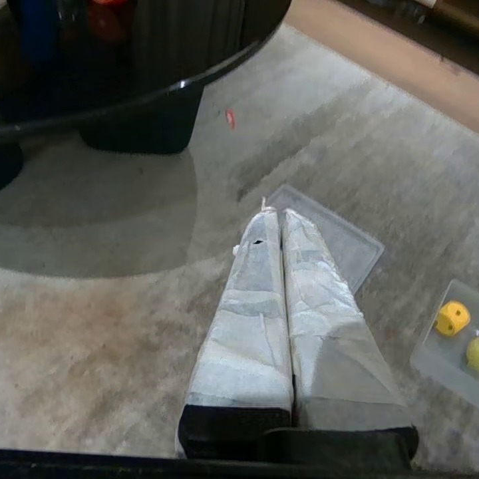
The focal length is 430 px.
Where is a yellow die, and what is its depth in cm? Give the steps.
Location: (454, 317)
Edge pixels: (439, 331), (464, 306)
Size in pixels = √((464 − 439)² + (331 − 306)²) = 35 px
Real size ≈ 7.0 cm
Distance = focal length × real size / size in pixels = 430 × 7.0 / 35 = 86.0 cm
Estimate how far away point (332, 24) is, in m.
1.545
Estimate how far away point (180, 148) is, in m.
1.027
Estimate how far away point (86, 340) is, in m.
0.750
